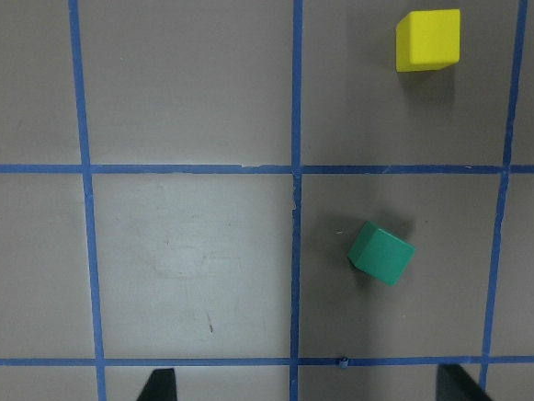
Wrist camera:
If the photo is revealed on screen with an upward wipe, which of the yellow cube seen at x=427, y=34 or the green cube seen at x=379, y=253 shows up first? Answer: The green cube
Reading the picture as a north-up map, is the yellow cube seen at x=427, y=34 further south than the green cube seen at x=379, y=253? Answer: No
